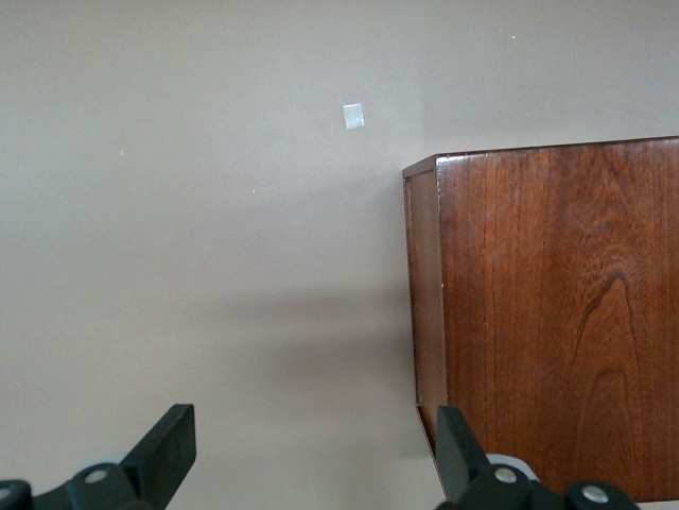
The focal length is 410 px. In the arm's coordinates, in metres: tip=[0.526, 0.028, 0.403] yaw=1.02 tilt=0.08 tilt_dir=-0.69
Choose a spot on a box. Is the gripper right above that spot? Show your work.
Box: pixel (552, 308)
Spot straight below the gripper: (338, 255)
Gap right in the image ~ 0.194 m
Gap up in the image ~ -0.018 m
Image right, in the arm's axes = (cos(yaw), sin(yaw)) = (cos(1.02), sin(1.02)) = (0.523, 0.852)
Image up, in the arm's axes = (-sin(yaw), cos(yaw)) = (-0.852, 0.523)
Move = gap right * image right + gap up * image up = 0.194 * (0.523, 0.852) + (-0.018) * (-0.852, 0.523) = (0.117, 0.156) m
New position = tip + move = (0.526, 0.028) + (0.117, 0.156) = (0.643, 0.184) m
Length of the move = sqrt(0.117**2 + 0.156**2) = 0.195 m
Lined up (within 0.02 m)? 0.195 >= 0.02, so no
